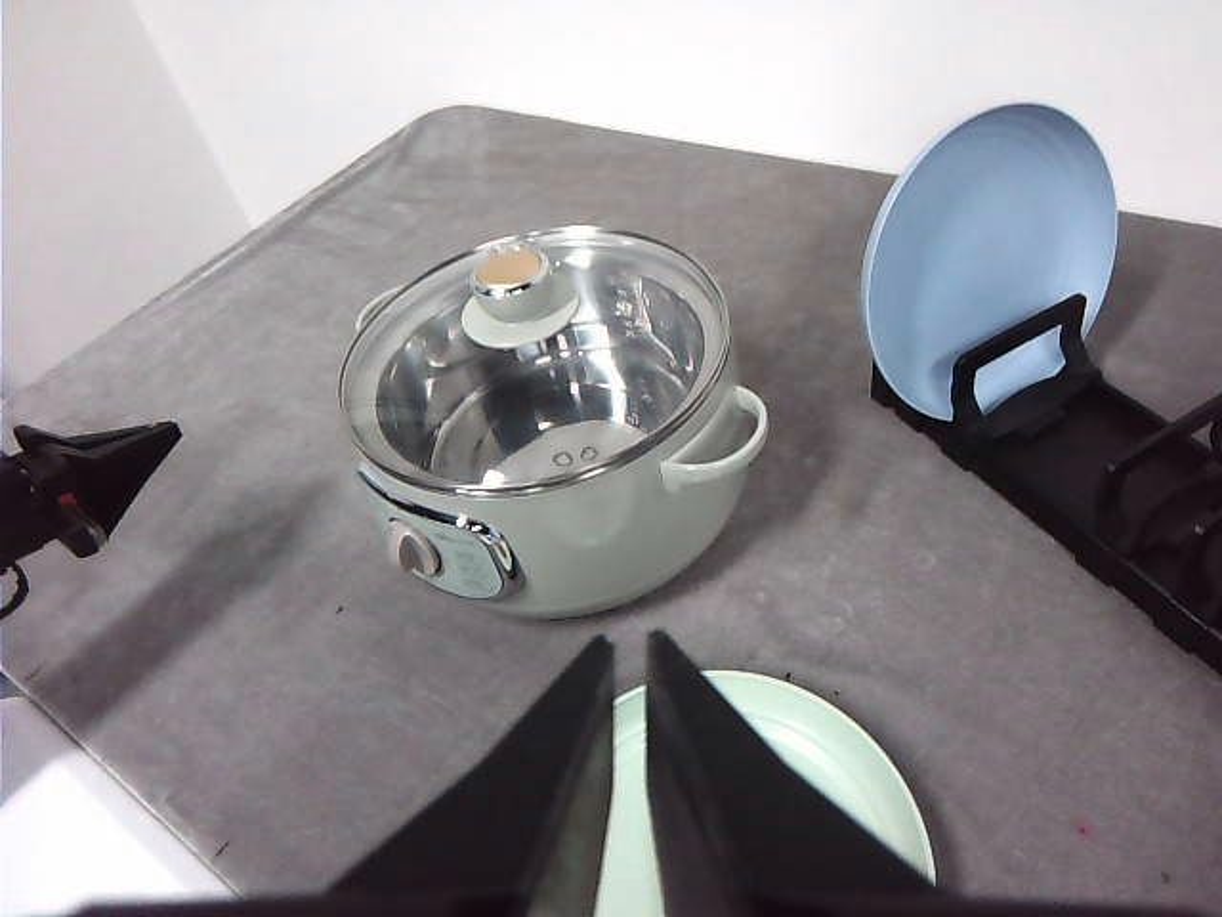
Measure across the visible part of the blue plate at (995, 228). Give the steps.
Real size ~ 19.1 cm
Opposite edges: (868, 327), (1107, 171)
Size in pixels = sqrt((1107 - 868)**2 + (327 - 171)**2) = 285 px
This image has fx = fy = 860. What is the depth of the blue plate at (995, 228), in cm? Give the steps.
Distance from the camera = focal length * real size / size in pixels = 860 * 19.1 / 285 = 57.6 cm
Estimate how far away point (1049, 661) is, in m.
0.479
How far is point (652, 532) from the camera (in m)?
0.490
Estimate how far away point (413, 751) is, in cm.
50.5
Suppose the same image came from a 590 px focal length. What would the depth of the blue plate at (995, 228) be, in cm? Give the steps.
Distance from the camera = focal length * real size / size in pixels = 590 * 19.1 / 285 = 39.5 cm
